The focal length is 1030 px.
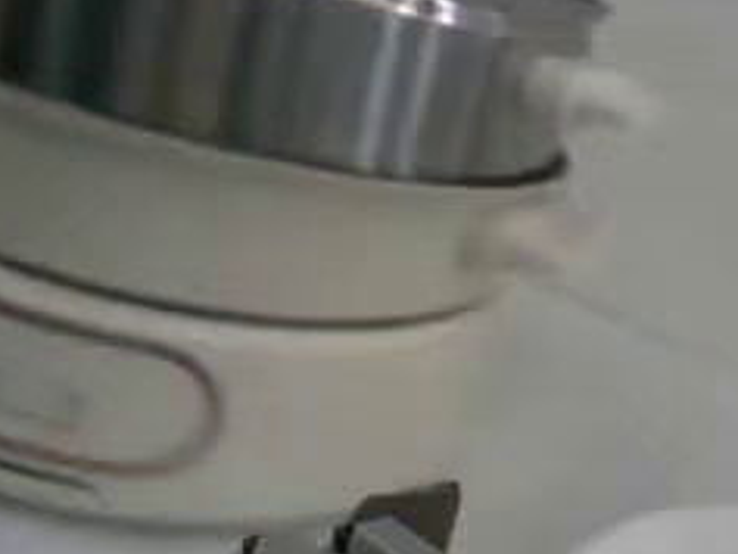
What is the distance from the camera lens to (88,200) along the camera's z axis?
31.0 centimetres

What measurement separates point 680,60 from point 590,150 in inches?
3.40

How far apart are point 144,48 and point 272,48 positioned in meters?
0.032

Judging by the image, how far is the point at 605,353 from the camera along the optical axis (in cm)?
66.3

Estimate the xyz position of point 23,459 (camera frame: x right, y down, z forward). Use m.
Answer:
(-0.102, 0.055, 0.349)

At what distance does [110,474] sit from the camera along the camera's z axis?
0.347m

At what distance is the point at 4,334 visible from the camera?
0.331m

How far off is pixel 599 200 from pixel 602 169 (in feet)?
0.071

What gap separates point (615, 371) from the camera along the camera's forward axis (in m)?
0.644

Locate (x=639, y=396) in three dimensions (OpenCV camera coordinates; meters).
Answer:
(0.170, 0.076, 0.633)

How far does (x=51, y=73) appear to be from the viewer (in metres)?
0.293

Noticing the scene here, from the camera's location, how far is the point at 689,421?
0.637 metres

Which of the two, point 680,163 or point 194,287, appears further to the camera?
point 680,163

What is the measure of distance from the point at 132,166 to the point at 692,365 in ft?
1.549

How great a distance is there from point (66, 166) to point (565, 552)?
254 millimetres

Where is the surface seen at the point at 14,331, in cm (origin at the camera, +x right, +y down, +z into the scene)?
(-9.9, 1.5, 33.0)

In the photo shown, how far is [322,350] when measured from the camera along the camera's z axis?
13.30 inches

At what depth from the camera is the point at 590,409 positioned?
0.589 metres

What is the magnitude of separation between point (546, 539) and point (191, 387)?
0.594ft

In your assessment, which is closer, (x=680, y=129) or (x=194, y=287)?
(x=194, y=287)
